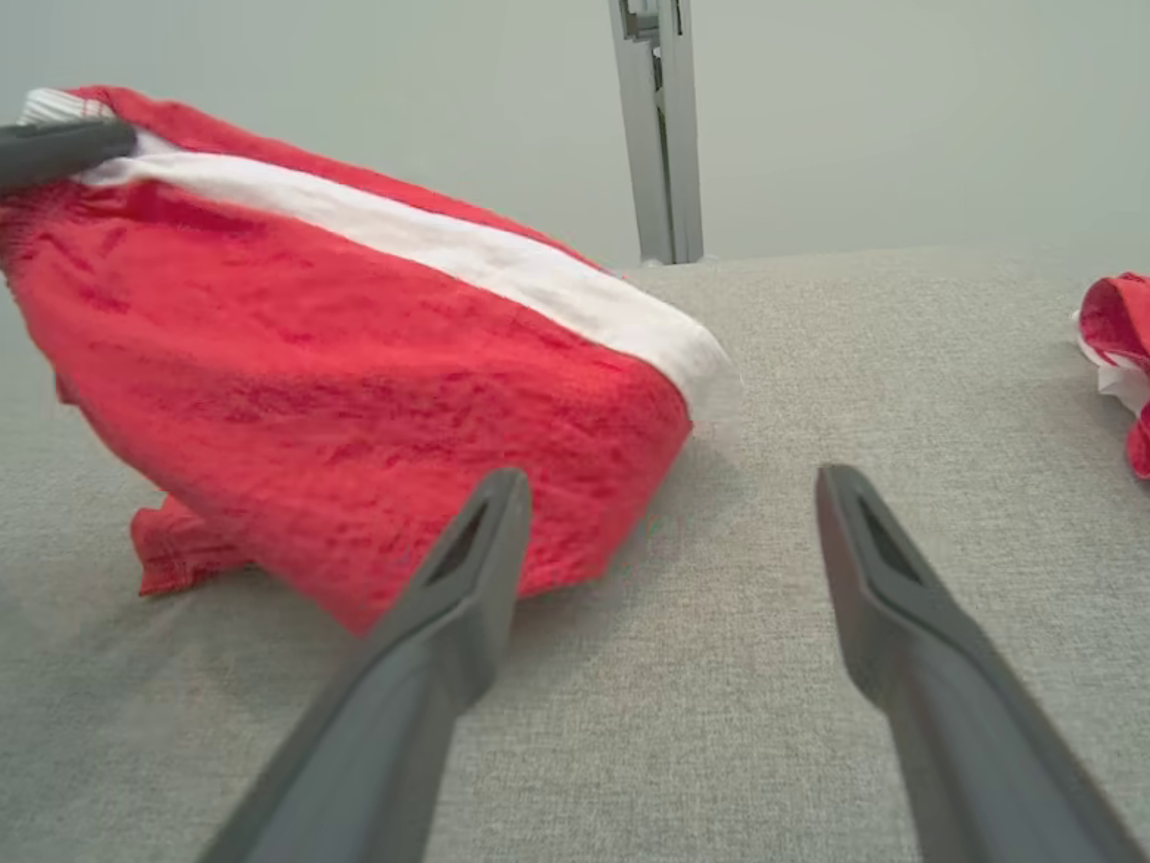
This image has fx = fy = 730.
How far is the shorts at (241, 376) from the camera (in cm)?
20.1
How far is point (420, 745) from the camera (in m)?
0.070
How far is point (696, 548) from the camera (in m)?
0.256
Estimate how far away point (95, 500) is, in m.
0.315
